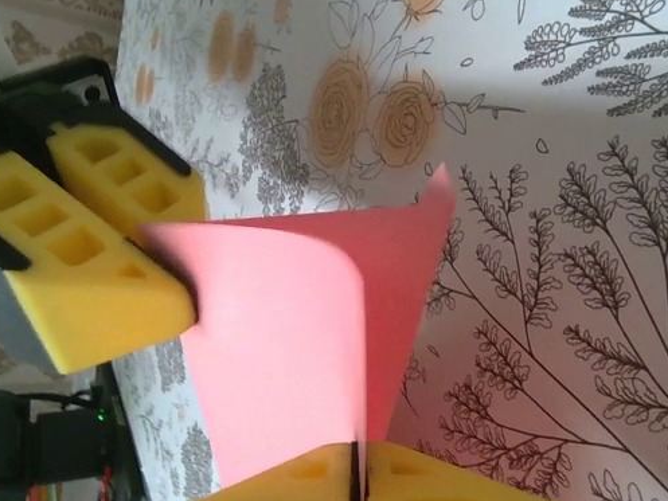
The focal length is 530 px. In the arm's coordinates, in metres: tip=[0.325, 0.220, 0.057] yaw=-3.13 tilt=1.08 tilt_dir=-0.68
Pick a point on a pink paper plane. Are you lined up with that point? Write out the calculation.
Pink paper plane: at (281, 335)
Spot straight below the gripper: (524, 438)
Offset right in the picture ≈ -0.025 m
Offset up in the picture ≈ 0.024 m
Picture right, in the arm's axes = (cos(yaw), sin(yaw)) = (cos(-3.13), sin(-3.13)) = (-1.000, -0.012)
Picture up, in the arm's axes = (-sin(yaw), cos(yaw)) = (0.012, -1.000)
Move = offset right × picture right + offset up × picture up = -0.025 × (-1.000, -0.012) + 0.024 × (0.012, -1.000) = (0.025, -0.024) m
Target = tip + move = (0.325, 0.220) + (0.025, -0.024) = (0.350, 0.196) m
Distance to move = √(0.025² + (-0.024)²) = 0.035 m
Lined up (within 0.02 m)? 0.035 ≥ 0.02, so no
